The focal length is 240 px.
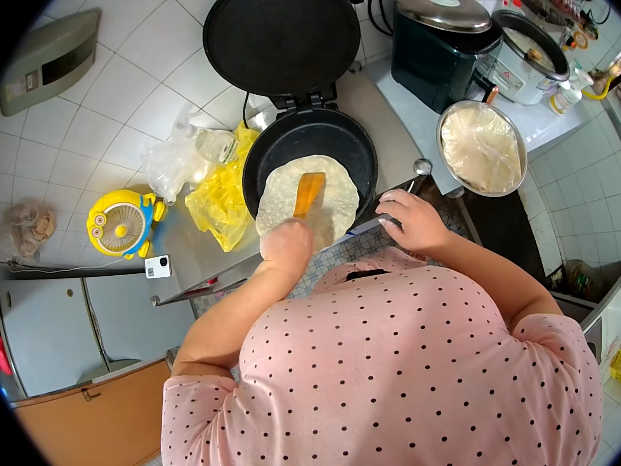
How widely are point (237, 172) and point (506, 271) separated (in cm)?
59.7

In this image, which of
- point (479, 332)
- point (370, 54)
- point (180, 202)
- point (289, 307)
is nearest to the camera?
point (479, 332)

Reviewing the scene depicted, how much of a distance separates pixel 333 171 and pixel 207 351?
0.41 metres

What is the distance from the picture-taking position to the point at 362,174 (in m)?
0.49

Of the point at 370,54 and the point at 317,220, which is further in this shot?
the point at 370,54

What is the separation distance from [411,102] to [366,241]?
2.866 feet

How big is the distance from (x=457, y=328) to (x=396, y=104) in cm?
58.4

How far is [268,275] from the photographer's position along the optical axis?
32.5 centimetres

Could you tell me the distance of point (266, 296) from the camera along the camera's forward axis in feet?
1.05

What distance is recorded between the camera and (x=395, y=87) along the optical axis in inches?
21.98

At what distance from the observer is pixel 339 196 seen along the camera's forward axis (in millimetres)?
496

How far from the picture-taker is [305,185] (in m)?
0.49

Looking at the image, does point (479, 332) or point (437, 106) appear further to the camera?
point (437, 106)

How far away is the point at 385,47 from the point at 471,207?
3.030 ft

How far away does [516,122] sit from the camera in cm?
45.7

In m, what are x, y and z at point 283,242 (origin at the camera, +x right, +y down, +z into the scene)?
(-0.038, 0.013, 0.342)

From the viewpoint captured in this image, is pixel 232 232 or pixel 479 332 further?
pixel 232 232

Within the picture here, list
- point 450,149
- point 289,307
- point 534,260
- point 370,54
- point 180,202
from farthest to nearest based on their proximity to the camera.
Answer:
point 534,260 > point 180,202 > point 370,54 > point 450,149 > point 289,307

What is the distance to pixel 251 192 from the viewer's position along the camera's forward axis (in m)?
0.54

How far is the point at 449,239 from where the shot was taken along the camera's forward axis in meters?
0.32

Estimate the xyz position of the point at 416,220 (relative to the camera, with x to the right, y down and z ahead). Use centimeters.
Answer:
(16.0, -1.9, 33.6)

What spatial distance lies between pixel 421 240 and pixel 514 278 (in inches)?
6.36

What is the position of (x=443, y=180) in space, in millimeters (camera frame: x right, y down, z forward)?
(331, -133, 526)
